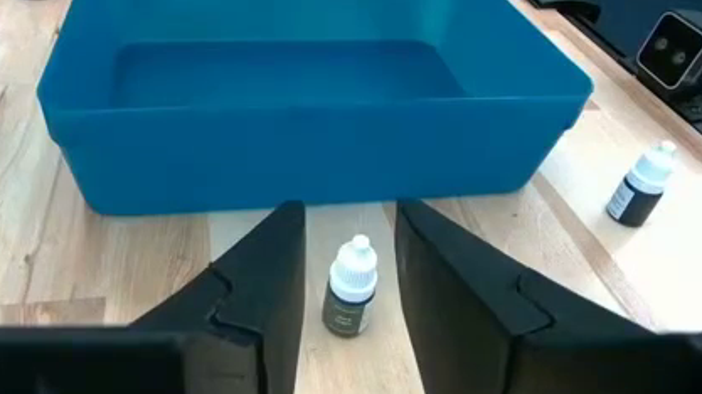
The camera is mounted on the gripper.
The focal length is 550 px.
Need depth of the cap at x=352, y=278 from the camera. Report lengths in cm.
I'd estimate 20.2 cm.

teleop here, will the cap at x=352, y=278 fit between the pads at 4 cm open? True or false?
True.

